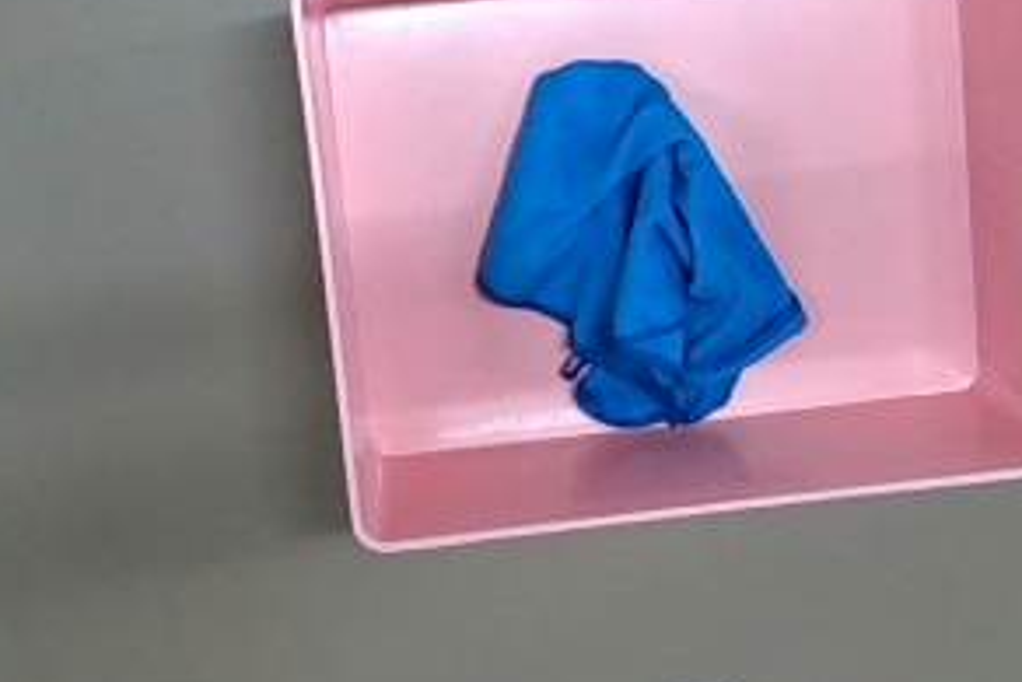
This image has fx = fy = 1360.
The estimate for the length of the blue rag is fifteen centimetres.
